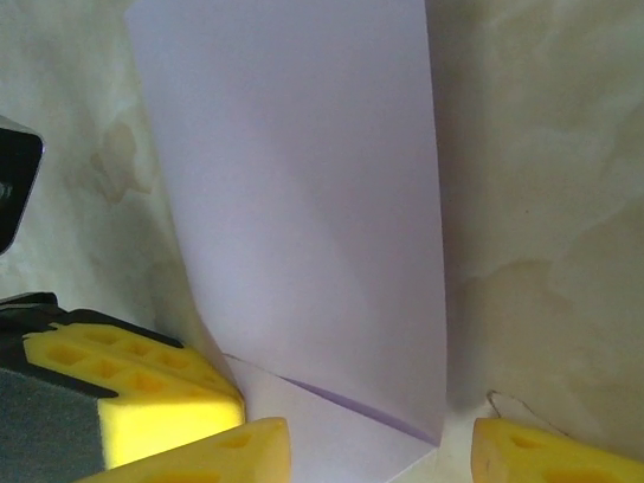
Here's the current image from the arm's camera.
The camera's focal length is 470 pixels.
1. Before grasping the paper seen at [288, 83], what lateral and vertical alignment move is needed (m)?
0.021 m to the left and 0.064 m up should do it.
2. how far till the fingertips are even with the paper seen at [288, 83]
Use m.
Approximately 0.045 m.
